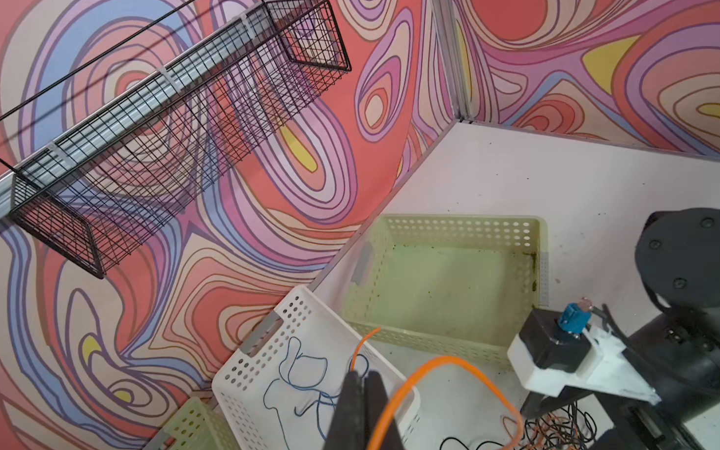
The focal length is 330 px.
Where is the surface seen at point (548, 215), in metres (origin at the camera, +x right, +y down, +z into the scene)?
(0.346, -0.018, 0.607)

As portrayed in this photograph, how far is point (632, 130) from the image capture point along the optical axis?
2.181 ft

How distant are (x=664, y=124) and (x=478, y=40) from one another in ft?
1.30

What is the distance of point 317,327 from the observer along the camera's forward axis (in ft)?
2.09

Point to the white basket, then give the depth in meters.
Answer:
[253,365], 0.600 meters

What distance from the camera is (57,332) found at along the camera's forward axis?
472 millimetres

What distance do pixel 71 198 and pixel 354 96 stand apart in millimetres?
497

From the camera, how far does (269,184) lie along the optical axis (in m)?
0.62

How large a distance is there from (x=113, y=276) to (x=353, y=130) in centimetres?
48.8

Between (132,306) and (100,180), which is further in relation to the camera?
(132,306)

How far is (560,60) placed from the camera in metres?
0.66

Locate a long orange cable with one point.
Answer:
(463, 365)

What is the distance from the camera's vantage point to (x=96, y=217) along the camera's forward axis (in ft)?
1.51

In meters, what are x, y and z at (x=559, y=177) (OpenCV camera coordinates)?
(0.394, -0.090, 0.647)

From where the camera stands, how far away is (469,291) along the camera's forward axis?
0.57 m

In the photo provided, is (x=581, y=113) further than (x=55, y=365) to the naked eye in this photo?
Yes

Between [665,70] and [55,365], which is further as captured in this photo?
[665,70]

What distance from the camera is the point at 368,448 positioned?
0.229 feet

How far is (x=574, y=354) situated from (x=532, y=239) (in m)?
0.36
